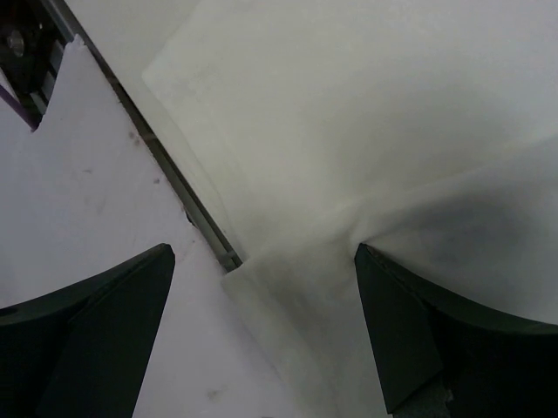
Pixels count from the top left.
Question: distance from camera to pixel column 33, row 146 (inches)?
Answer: 11.9 in

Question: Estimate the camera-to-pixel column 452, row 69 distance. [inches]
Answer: 4.5 in

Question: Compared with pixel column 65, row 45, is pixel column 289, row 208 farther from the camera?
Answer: no

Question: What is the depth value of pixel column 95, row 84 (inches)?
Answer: 9.0 in

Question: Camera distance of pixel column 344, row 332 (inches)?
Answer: 6.4 in

